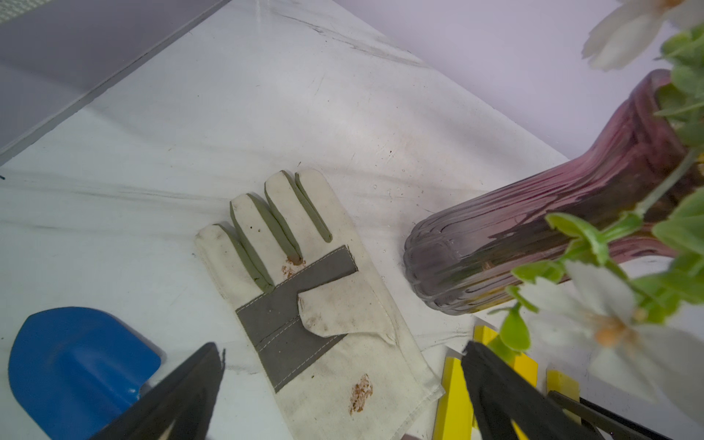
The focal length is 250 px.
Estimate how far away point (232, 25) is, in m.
0.345
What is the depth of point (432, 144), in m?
0.379
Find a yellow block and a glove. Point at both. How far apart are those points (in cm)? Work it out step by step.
Yellow block: at (561, 384), depth ≈ 27.7 cm
Glove: at (353, 381), depth ≈ 22.9 cm
Difference across the image ≈ 23.7 cm
Depth difference = 27.7 - 22.9 = 4.8 cm
Straight-line distance = √(difference across the image² + depth difference²) = √(23.7² + 4.8²) = 24.2 cm
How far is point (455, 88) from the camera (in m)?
0.447
